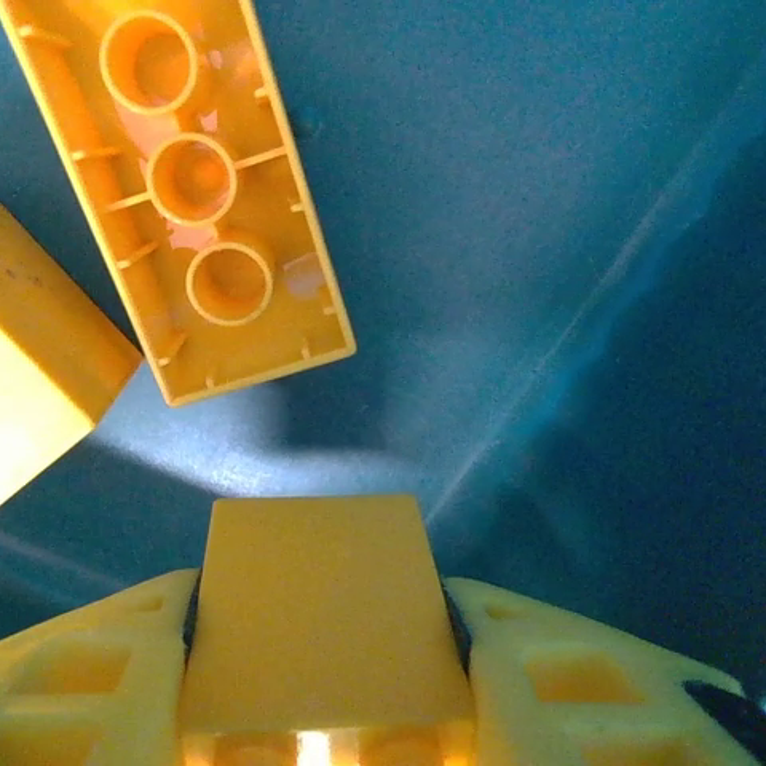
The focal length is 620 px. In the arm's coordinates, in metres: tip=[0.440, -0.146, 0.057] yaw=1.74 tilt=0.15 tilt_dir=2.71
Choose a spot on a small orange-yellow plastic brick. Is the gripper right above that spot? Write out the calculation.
Small orange-yellow plastic brick: pixel (311, 581)
Going straight down, the gripper lands at: (312, 479)
Gap right in the image ≈ -0.003 m
Gap up in the image ≈ 0.011 m (measured in the arm's xy plane; from this camera angle, the point appears below the landing spot)
Image right, in the arm's axes = (cos(yaw), sin(yaw)) = (cos(1.74), sin(1.74)) = (-0.168, 0.986)
Image up, in the arm's axes = (-sin(yaw), cos(yaw)) = (-0.986, -0.168)
Move = gap right × image right + gap up × image up = -0.003 × (-0.168, 0.986) + 0.011 × (-0.986, -0.168) = (-0.010, -0.005) m
Target = tip + move = (0.440, -0.146) + (-0.010, -0.005) = (0.430, -0.151) m
Distance to move = √((-0.010)² + (-0.005)²) = 0.011 m
Lined up (within 0.02 m)? 0.011 < 0.02, so yes
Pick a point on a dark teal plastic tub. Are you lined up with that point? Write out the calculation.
Dark teal plastic tub: pixel (575, 241)
Going straight down, the gripper lands at: (312, 479)
Gap right in the image ≈ 0.049 m
Gap up in the image ≈ 0.049 m
Image right, in the arm's axes = (cos(yaw), sin(yaw)) = (cos(1.74), sin(1.74)) = (-0.168, 0.986)
Image up, in the arm's axes = (-sin(yaw), cos(yaw)) = (-0.986, -0.168)
Move = gap right × image right + gap up × image up = 0.049 × (-0.168, 0.986) + 0.049 × (-0.986, -0.168) = (-0.057, 0.040) m
Target = tip + move = (0.440, -0.146) + (-0.057, 0.040) = (0.383, -0.106) m
Distance to move = √((-0.057)² + 0.040²) = 0.070 m
Lined up (within 0.02 m)? 0.070 ≥ 0.02, so no
